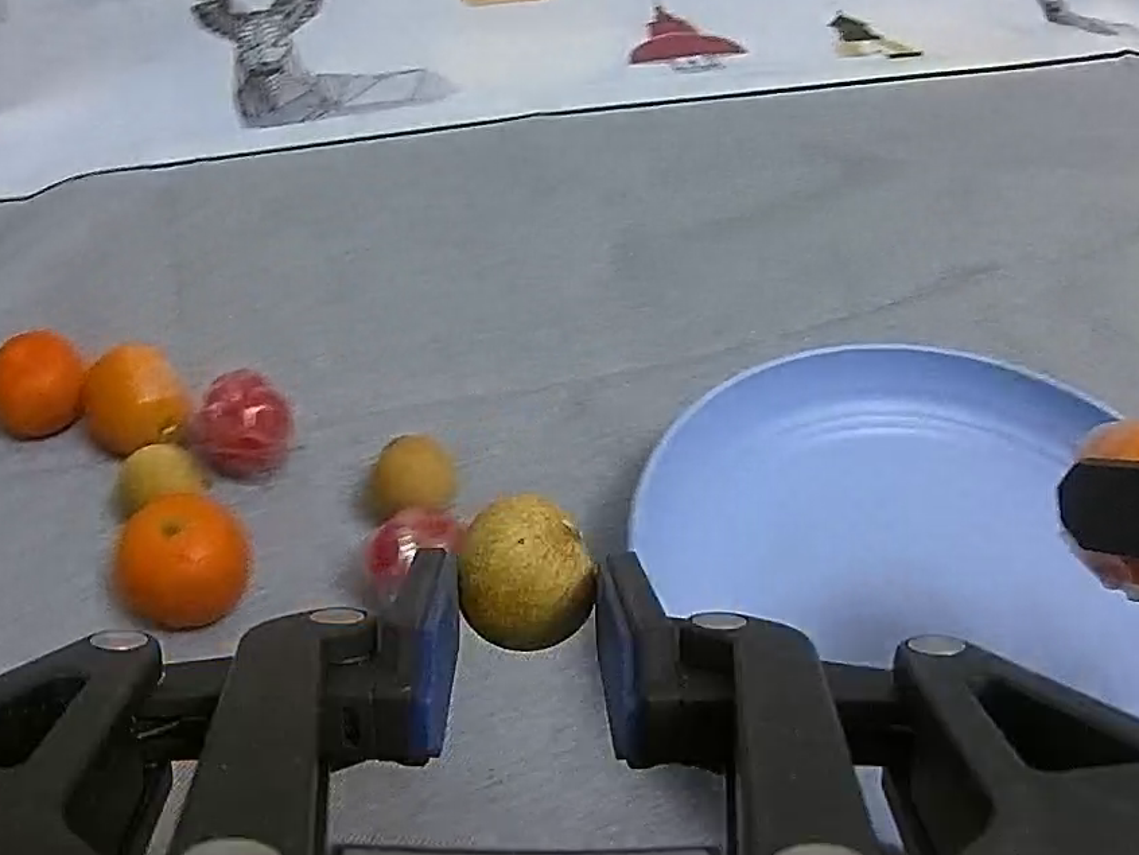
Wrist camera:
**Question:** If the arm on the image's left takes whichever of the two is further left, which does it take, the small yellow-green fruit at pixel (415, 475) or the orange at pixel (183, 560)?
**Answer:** the orange

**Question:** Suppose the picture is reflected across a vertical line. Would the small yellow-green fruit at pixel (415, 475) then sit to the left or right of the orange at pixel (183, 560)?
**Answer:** left

